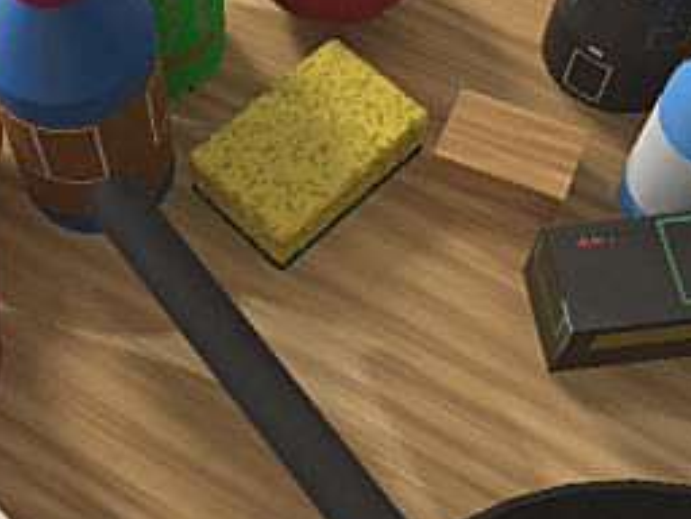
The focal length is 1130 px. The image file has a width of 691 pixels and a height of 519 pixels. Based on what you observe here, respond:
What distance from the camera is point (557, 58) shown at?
0.506 metres

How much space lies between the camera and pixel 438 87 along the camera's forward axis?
51.8 cm

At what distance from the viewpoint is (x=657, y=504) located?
1.308ft

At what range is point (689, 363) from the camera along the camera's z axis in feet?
1.527

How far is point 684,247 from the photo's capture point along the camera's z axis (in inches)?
17.41

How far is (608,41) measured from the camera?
47.2 centimetres

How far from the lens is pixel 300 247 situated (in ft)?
1.535
